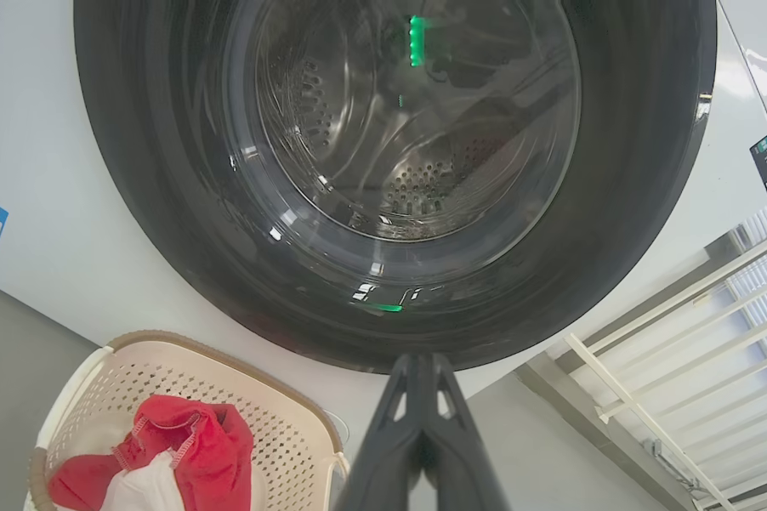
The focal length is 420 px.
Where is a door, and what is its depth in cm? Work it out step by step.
Pixel: (642, 170)
Edges: (117, 187), (684, 187)
Span in the image = 684 - 117 = 567 px
Physical span: about 48.1 cm
Distance = focal length * physical span / span in the image = 420 * 48.1 / 567 = 35.6 cm
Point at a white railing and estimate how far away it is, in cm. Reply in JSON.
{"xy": [684, 341], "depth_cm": 159.5}
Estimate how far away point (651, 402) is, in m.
1.781
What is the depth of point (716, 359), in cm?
162.5
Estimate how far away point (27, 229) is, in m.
0.411
